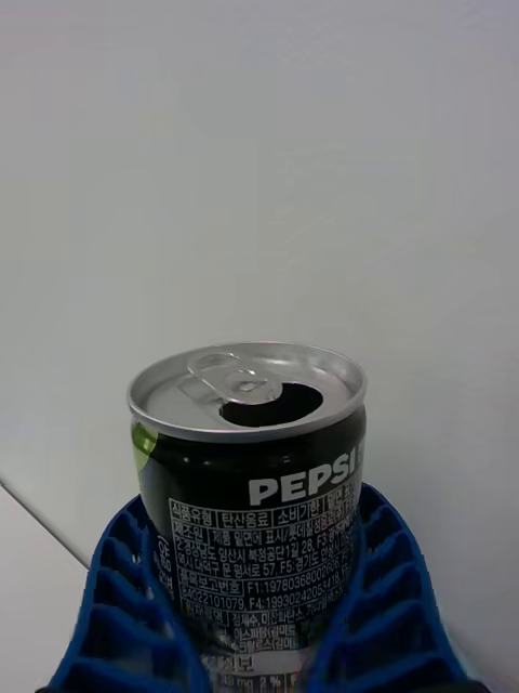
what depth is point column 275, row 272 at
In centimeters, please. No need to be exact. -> 19 centimeters
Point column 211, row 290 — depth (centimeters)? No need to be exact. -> 22 centimeters
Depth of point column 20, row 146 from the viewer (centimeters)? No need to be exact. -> 29 centimeters
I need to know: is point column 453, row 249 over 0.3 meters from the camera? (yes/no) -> No
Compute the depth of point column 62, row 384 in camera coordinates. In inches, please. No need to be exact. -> 15 inches
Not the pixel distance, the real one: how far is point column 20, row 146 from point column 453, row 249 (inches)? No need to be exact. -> 12 inches
